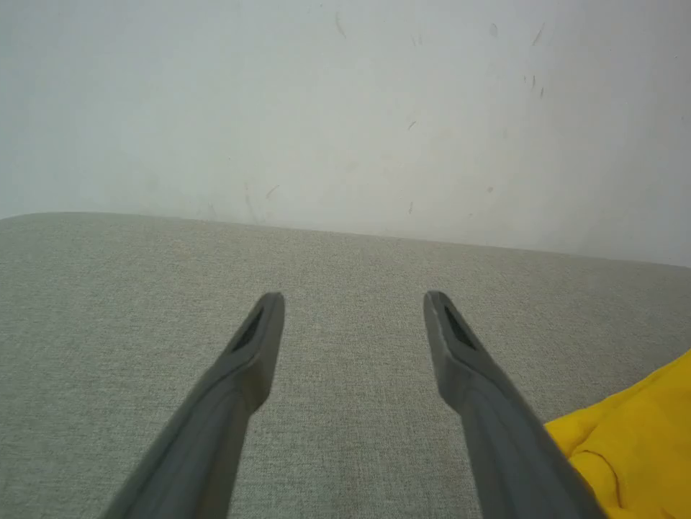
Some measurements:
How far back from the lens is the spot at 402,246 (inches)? About 17.2 inches from the camera.
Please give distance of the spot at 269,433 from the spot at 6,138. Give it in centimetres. Around 61.9 centimetres, point to point.
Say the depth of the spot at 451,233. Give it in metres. 0.631 metres, roughly.
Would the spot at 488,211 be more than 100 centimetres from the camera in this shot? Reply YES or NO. NO
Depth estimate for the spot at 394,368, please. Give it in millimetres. Its depth is about 259 millimetres.
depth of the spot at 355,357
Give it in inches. Estimated at 10.4 inches.
